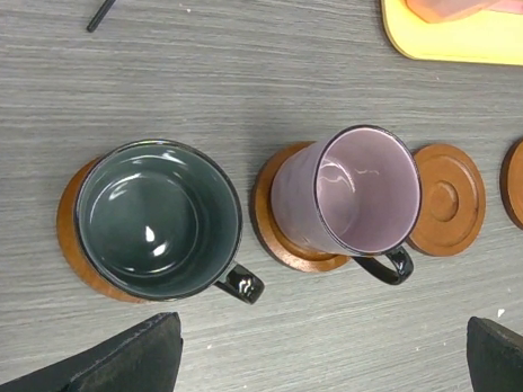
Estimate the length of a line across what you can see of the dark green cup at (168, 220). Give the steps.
Physical size ≈ 8.9 cm
Edges: (74, 217), (241, 223)
Apparent size = √((241 - 74)² + (223 - 217)²) = 167 px
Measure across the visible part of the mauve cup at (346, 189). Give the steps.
Physical size ≈ 10.6 cm
Edges: (283, 163), (416, 219)
Apparent size = √((416 - 283)² + (219 - 163)²) = 144 px
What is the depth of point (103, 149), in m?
0.340
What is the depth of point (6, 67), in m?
0.312
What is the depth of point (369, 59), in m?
0.439
